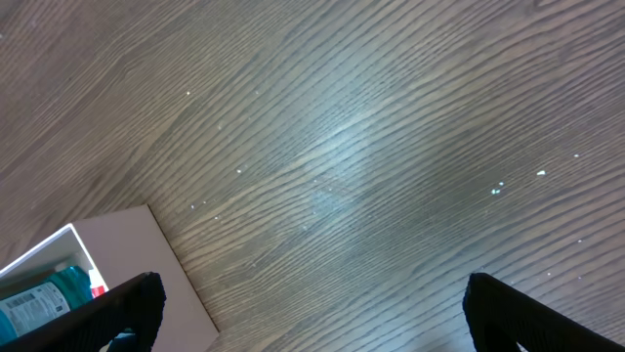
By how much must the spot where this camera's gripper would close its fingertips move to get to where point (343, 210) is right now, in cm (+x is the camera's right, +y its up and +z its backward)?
(3.6, -0.4, -24.6)

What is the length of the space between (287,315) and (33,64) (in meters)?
0.464

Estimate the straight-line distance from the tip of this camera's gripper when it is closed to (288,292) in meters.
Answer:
0.288

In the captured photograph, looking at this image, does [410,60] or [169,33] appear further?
[169,33]

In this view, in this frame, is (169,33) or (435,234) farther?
(169,33)

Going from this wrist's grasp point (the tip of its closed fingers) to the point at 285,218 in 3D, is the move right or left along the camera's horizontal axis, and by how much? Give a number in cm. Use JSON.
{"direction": "left", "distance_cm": 2.7}

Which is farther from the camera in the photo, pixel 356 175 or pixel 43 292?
pixel 43 292

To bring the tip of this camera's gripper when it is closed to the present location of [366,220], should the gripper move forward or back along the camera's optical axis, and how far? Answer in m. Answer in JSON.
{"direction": "forward", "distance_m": 0.241}

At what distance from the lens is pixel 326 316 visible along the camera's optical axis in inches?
14.02

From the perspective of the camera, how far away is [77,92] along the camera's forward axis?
0.406 metres

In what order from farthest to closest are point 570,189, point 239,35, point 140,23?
1. point 140,23
2. point 239,35
3. point 570,189

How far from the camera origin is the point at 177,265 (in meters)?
0.386

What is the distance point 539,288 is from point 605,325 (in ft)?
0.204

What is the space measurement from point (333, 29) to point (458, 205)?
0.720 ft

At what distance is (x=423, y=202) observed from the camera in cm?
32.2

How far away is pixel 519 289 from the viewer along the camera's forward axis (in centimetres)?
30.9

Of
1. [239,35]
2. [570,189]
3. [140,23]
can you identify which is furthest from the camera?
[140,23]

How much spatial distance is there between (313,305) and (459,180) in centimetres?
20.7

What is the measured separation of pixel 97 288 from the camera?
1.300 ft

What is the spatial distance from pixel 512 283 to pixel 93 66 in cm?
54.0

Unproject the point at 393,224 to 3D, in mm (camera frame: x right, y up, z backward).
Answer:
(87, -52, -330)

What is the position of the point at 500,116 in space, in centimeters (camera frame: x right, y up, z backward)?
(18.1, 5.5, -29.9)

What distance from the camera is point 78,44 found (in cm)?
40.0

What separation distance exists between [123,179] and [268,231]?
0.664 ft

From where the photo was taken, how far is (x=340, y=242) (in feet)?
1.131

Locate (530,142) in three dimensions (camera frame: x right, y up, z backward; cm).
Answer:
(20.8, 3.0, -29.5)

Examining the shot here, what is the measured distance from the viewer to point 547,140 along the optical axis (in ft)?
0.958
